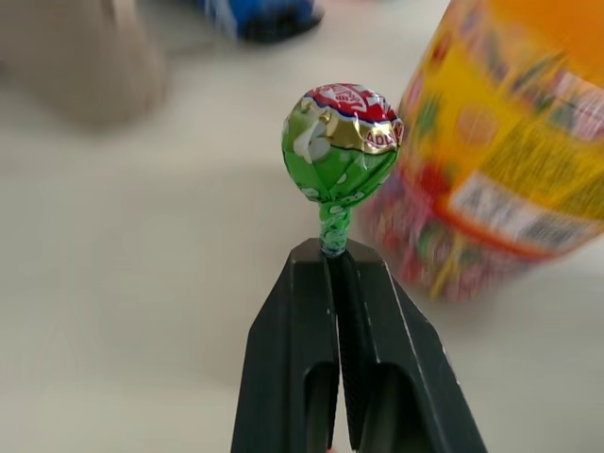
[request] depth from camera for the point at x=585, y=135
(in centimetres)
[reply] Close to 12.9 cm.
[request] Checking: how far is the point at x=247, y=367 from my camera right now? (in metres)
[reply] Depth: 0.059 m.
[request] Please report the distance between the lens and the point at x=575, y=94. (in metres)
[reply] That's 0.124 m.
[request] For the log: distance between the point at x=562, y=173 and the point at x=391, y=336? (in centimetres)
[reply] About 12.2 cm, straight-line.
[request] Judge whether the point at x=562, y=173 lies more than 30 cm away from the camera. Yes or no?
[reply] no
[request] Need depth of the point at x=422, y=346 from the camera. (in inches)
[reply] Roughly 2.4 in from the viewpoint.
